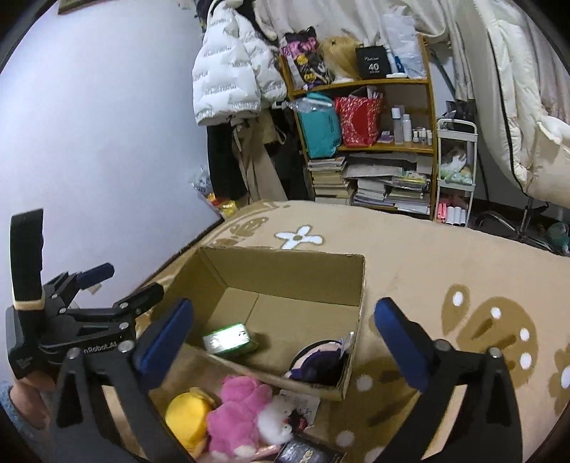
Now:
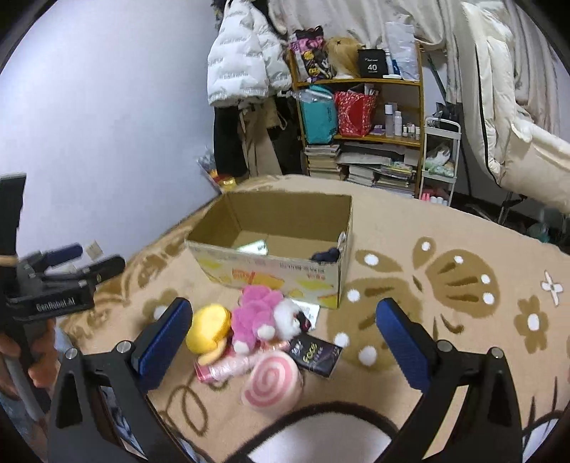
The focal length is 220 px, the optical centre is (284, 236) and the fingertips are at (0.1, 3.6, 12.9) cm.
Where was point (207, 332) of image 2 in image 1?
[182, 431]
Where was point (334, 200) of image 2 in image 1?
[341, 261]
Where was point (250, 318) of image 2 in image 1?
[228, 428]
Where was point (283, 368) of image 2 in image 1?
out of view
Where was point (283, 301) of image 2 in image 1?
[270, 403]
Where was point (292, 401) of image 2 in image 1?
out of view
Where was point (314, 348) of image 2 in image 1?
[309, 455]
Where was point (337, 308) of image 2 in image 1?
[343, 400]
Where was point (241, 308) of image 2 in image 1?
[219, 410]
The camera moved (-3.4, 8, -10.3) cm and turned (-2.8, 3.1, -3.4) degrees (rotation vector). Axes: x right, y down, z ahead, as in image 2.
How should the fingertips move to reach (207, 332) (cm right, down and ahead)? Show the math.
In image 1: (182, 431)
Lens distortion: too large to triangulate
Estimated depth ≈ 26.2 cm
Right of the camera ≈ -10.4 cm
Down from the camera ≈ 12.8 cm
From the fingertips = (right, down, depth) - fingertips = (-10.4, 12.8, 26.2) - (0.1, 3.6, 12.9) = (-10.5, 9.2, 13.3) cm
Is that point where the fingertips would close? no
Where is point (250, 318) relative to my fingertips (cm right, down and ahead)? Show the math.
In image 1: (228, 428)
Lens distortion: too large to triangulate
Estimated depth ≈ 25.7 cm
Right of the camera ≈ -4.2 cm
Down from the camera ≈ 10.2 cm
From the fingertips = (right, down, depth) - fingertips = (-4.2, 10.2, 25.7) - (0.1, 3.6, 12.9) = (-4.3, 6.6, 12.8) cm
Is that point where the fingertips would close? no
